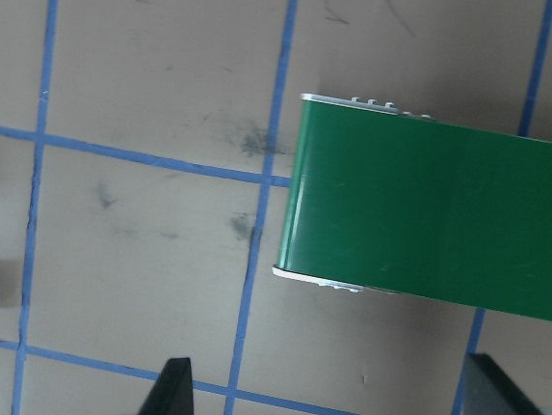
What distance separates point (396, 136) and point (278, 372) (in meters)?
0.282

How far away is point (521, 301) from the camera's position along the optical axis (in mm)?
382

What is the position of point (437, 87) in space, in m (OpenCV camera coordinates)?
(0.159, -0.118, 0.431)

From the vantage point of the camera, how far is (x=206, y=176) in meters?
0.465

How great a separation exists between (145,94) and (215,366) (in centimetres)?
29.9

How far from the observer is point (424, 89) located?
432 mm

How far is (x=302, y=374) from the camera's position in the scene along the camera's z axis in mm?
484

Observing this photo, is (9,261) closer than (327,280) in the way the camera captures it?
No

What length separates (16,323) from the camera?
0.509 m

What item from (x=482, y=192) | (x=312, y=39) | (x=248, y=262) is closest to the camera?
(x=482, y=192)

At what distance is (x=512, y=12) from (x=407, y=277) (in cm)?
27.2

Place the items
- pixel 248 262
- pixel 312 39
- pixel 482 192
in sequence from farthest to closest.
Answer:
pixel 248 262 > pixel 312 39 > pixel 482 192

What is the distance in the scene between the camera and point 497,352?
1.509 feet

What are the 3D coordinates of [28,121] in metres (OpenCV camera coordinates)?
(-0.260, -0.091, 0.476)

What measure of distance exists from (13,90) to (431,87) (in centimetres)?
42.8

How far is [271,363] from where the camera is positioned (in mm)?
486

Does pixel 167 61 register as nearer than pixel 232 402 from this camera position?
Yes

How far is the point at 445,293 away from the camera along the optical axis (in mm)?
388

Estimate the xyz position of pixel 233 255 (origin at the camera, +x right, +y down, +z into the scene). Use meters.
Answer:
(-0.045, 0.050, 0.473)

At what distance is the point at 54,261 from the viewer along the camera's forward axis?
1.620 ft

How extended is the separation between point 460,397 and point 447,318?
8.9 centimetres

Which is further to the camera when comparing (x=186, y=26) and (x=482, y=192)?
(x=186, y=26)

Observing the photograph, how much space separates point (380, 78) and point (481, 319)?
268 mm
